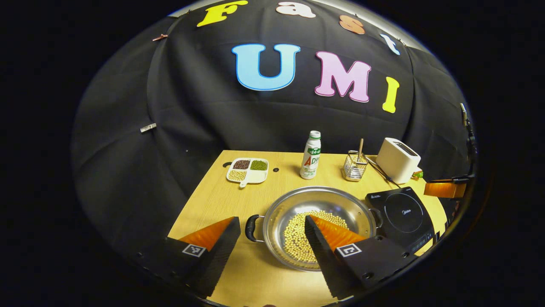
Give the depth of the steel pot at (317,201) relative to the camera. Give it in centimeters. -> 35.8 centimeters
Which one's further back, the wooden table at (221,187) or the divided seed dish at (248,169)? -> The divided seed dish
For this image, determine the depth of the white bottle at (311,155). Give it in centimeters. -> 45.6 centimeters
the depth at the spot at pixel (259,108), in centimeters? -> 66.3 centimeters
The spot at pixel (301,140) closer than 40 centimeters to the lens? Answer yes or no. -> No
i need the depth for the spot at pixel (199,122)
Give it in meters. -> 0.652 meters
